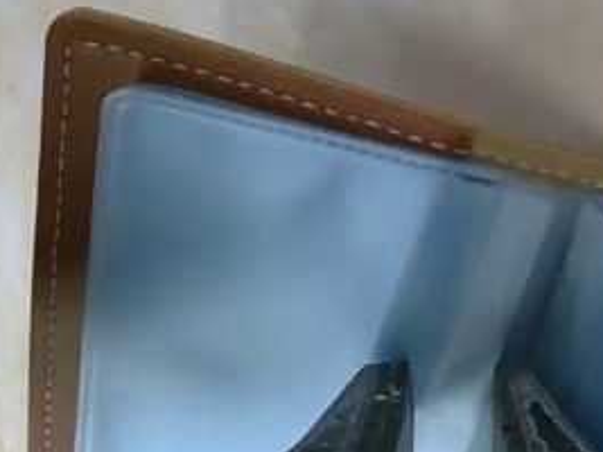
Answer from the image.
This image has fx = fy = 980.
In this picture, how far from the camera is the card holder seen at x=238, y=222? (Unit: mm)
137 mm
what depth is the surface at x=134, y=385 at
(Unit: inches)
6.1 in
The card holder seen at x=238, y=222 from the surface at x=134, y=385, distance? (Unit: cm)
3.4 cm
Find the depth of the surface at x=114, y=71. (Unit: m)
0.133 m
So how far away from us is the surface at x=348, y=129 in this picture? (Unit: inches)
5.2 in
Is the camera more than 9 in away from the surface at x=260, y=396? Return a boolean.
False
